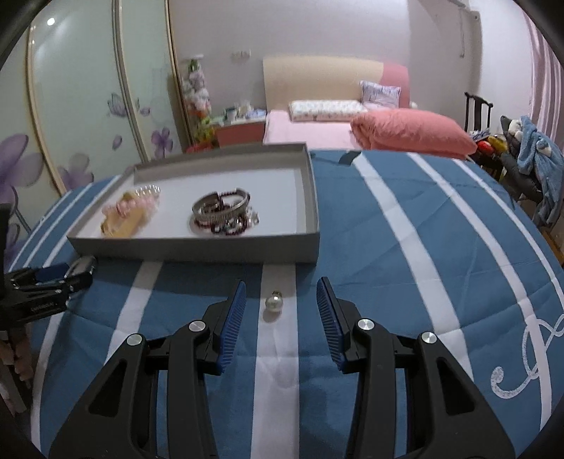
> Looking at this photo, would you say pixel <243, 262> is nearer to the camera than the pearl earring at <273, 302>?
No.
> Pixel <286, 131> and the pearl earring at <273, 302>: distance, in inches? Leave out the unit.
57.1
> Distance, pixel <442, 244> to pixel <344, 55>, in inches? Leave out the unit.
86.9
> Pixel <312, 124> — depth, in inches? Leave out the unit.
59.1
> Is pixel <222, 389> more in the foreground than pixel <286, 131>?
Yes.
> Give me the direct distance from pixel <463, 174> to pixel <243, 262>. In inches, please. Leave out the unit.
16.7
> How far away from the viewer does pixel <344, 55> sit, in inches? Leave out the unit.
60.7
> Find the depth of pixel <463, 174>. In inches, please. Leave out the unit.
11.9
